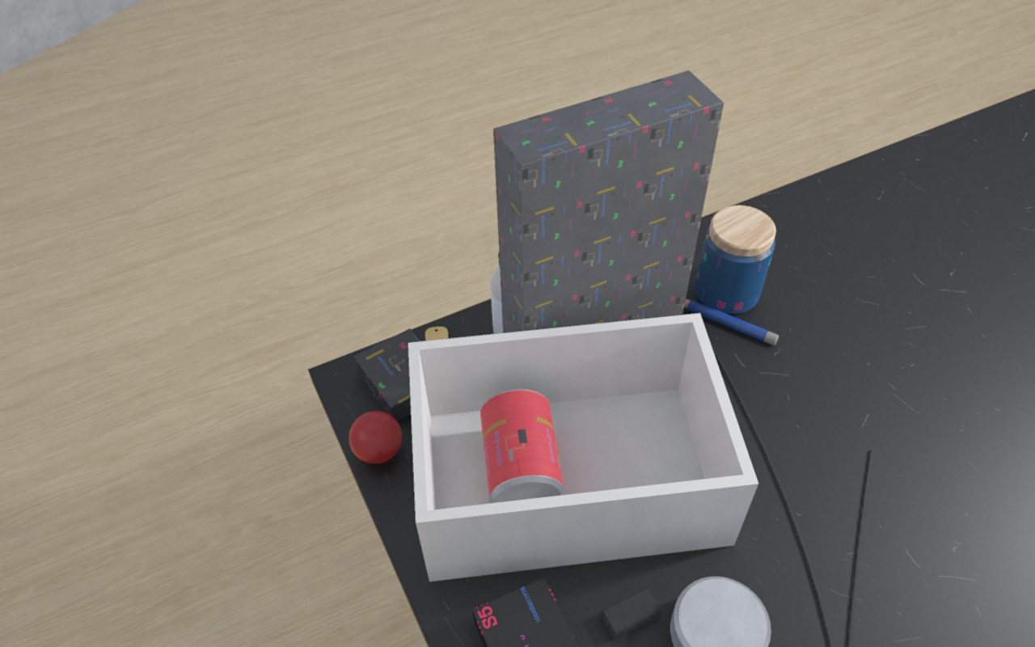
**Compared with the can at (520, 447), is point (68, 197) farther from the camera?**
Yes.

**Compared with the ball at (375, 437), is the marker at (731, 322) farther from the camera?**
Yes.

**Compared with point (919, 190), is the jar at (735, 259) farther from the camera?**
No.

